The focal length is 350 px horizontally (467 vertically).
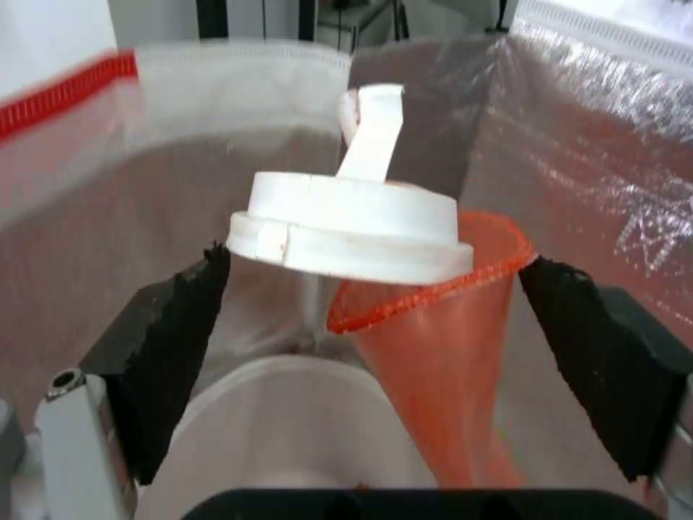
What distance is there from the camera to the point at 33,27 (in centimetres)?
58.5

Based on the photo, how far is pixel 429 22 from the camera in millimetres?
2357

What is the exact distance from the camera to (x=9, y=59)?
62.6 cm

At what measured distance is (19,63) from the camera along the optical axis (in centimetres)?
62.5
